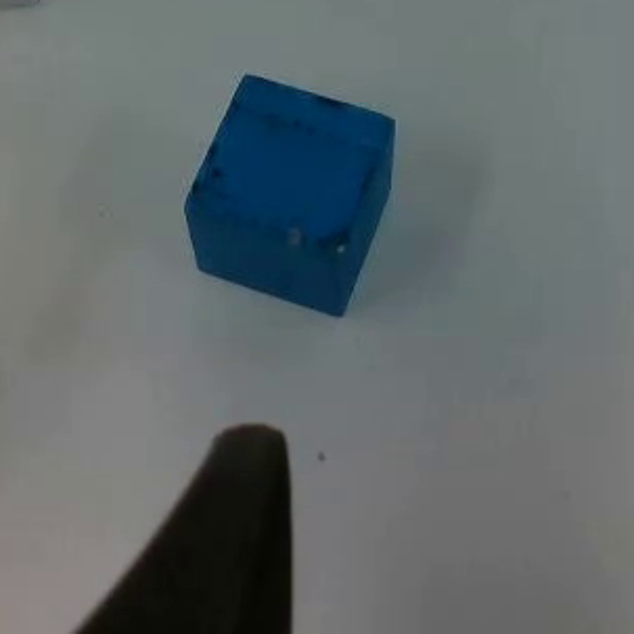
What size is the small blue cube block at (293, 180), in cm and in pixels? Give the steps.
True span ≈ 6.6 cm
Edge pixels: (256, 290), (321, 97)
Span in the image = √((321 − 256)² + (290 − 97)²) = 204 px
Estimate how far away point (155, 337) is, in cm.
40.5
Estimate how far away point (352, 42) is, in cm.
46.1
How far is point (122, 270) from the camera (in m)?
0.416
